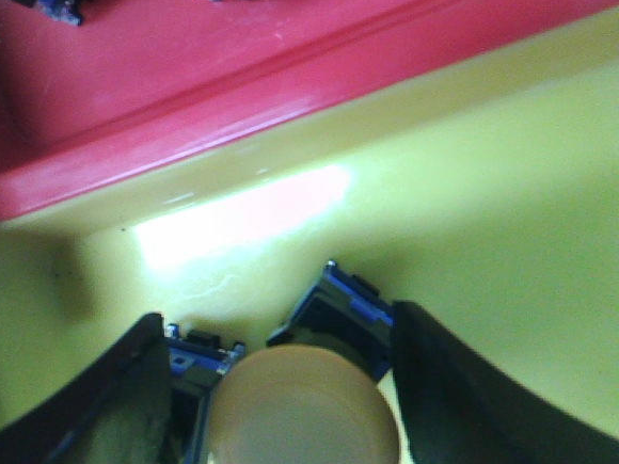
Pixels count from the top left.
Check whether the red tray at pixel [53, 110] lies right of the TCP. no
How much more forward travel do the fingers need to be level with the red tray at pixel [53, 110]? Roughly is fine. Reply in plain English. Depth-wise, along the approach, the red tray at pixel [53, 110] lies in front of the fingers by 9 cm.
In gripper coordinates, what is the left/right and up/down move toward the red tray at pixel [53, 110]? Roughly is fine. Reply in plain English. To center the red tray at pixel [53, 110] on the tool axis, the gripper moves 8 cm to the left and 4 cm up.
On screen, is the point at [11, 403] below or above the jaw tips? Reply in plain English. In the shot, the point at [11, 403] is below the jaw tips.
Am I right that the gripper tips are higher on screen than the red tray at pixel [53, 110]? No.
